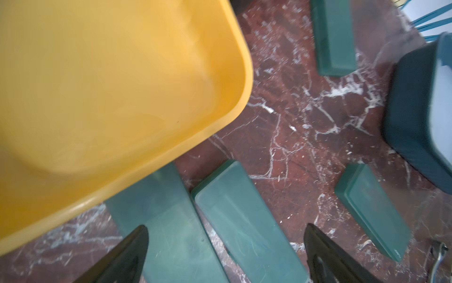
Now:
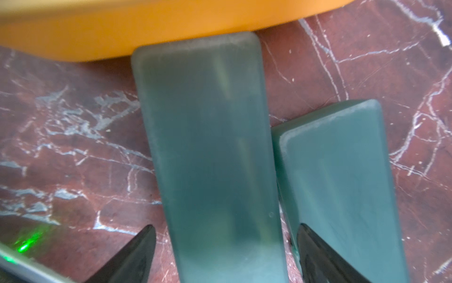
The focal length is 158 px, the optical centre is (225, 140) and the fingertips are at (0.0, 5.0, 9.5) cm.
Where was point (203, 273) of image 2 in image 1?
out of view
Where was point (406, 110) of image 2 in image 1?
[264, 149]
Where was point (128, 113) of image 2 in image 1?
[98, 215]
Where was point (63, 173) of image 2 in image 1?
[54, 276]
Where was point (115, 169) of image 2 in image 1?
[95, 255]
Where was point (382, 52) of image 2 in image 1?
[242, 126]
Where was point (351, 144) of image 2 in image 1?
[233, 186]
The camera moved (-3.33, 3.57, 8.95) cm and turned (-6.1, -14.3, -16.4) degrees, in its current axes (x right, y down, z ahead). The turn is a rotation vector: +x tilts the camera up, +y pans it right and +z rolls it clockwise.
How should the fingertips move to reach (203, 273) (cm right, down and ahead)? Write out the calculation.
Same point in image 1: out of view, so can't triangulate
Depth by eye: about 9.5 cm
Right of the camera: about -1.3 cm
Down from the camera: about 7.5 cm
From the fingertips = (right, down, depth) - fingertips = (-1.3, 7.5, 9.5) - (0.0, 5.0, 9.5) = (-1.3, 2.5, 0.0) cm
Would closing now pinch that exact spot? no
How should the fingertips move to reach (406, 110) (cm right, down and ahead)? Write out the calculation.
Same point in image 1: (264, 149)
Lens distortion: small
With the camera's turn undone = (264, 149) rotated by (6.1, 14.3, 16.4) degrees = (307, 150)
Parallax in x = 307 - 406 = -99 px
Pixels from centre = 307 - 225 = 82 px
Depth = (focal length * move right - pixels from centre * move ahead) / parallax = (158 * (-3.33) - 82 * 8.95) / (-99) = (-526.14 - 733.9) / (-99) = -1260.04 / (-99) = 12.7 cm
Right of the camera = (x - centre x) * depth / focal length = (406 - 225) * 12.7 / 158 = 14.5 cm
Down from the camera = (y - centre y) * depth / focal length = (110 - 140) * 12.7 / 158 = -2.4 cm
From the fingertips = (right, down, depth) - fingertips = (14.5, -2.4, 12.7) - (0.0, 5.0, 9.5) = (14.5, -7.4, 3.2) cm
Would closing now pinch that exact spot? no
